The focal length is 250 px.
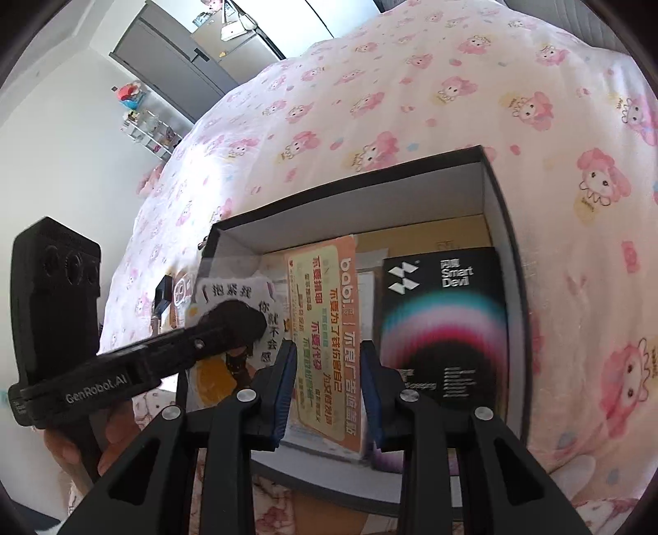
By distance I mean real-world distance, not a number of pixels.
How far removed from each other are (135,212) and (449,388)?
103.45 inches

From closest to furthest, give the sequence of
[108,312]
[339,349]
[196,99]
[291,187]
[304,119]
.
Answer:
[339,349]
[291,187]
[304,119]
[108,312]
[196,99]

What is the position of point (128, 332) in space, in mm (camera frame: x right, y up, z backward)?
(-555, -143, -543)

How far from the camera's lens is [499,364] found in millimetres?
150

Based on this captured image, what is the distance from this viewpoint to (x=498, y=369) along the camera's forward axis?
149 mm

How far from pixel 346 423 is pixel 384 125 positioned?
411 mm

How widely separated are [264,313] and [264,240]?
18.3cm

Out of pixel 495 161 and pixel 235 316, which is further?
pixel 495 161

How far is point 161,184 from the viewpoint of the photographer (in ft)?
3.14

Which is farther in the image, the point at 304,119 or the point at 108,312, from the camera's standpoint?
the point at 108,312

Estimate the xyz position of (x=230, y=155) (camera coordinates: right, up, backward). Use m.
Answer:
(-0.239, 0.315, -0.547)

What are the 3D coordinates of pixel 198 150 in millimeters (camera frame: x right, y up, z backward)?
(-426, 439, -691)

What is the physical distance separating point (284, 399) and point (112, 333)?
0.88m

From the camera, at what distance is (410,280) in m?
0.21

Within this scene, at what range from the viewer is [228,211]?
471 millimetres

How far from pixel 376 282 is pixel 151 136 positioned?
9.102 feet

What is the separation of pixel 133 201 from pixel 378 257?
100.13 inches

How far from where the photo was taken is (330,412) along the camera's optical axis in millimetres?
122

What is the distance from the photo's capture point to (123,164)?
1.65 m

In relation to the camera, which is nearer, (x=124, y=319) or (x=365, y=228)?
(x=365, y=228)

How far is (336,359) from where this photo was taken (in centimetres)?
12.0

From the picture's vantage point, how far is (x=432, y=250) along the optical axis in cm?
23.1

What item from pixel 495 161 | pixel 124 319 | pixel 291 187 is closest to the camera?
pixel 495 161
